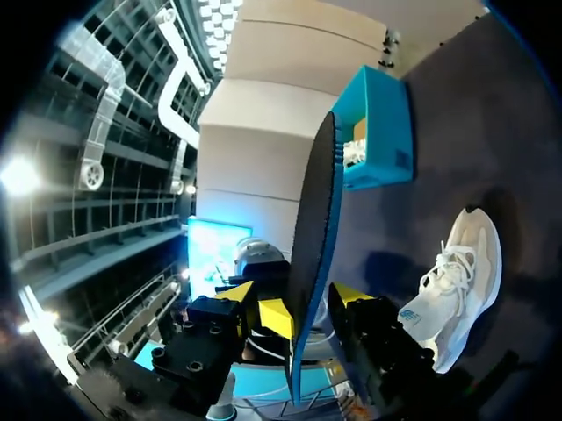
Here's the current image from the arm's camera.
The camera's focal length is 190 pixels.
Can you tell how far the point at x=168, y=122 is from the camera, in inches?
159.2 inches.
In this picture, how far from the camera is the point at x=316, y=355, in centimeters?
100.8 centimeters.
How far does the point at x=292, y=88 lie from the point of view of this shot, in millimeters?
1710 millimeters.
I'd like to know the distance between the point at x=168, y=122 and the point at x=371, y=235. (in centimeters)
600.7 centimeters.
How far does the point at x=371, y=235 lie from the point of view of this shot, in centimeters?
52.5 centimeters.
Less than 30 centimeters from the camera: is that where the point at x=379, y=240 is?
No.
